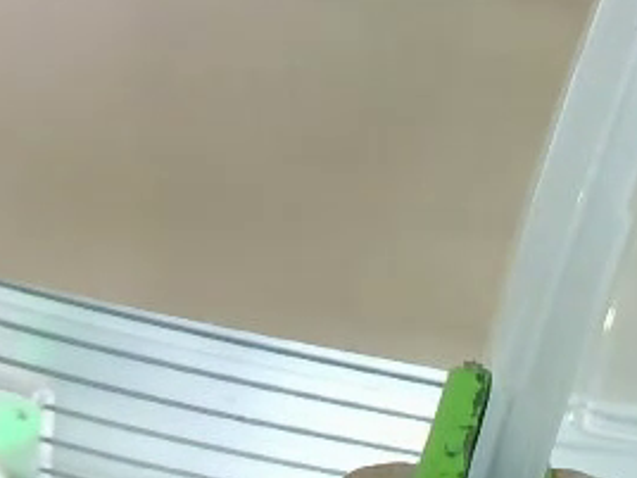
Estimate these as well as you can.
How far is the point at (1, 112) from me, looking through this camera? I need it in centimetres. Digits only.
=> 34.7
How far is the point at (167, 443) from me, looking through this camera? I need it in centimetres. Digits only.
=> 59.5
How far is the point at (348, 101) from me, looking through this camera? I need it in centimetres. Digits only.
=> 33.6
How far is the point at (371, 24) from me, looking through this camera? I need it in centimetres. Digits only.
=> 32.2
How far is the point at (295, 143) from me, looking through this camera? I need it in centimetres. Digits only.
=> 34.5
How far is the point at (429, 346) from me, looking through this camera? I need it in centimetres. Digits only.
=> 38.2
